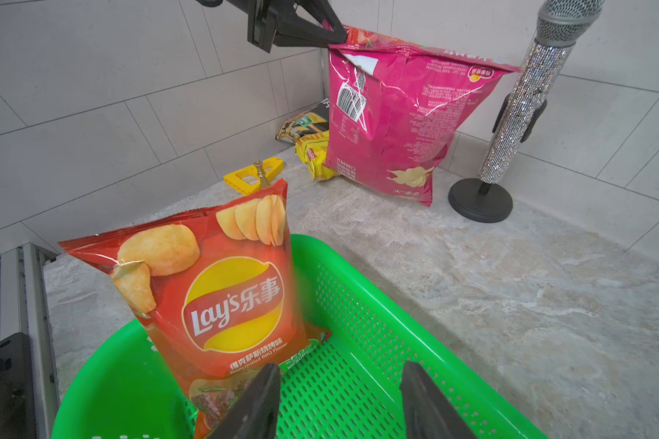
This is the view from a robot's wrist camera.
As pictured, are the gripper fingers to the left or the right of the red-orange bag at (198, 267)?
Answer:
right
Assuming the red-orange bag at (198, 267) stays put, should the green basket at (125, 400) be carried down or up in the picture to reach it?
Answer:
up
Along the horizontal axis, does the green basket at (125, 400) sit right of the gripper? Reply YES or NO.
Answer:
NO
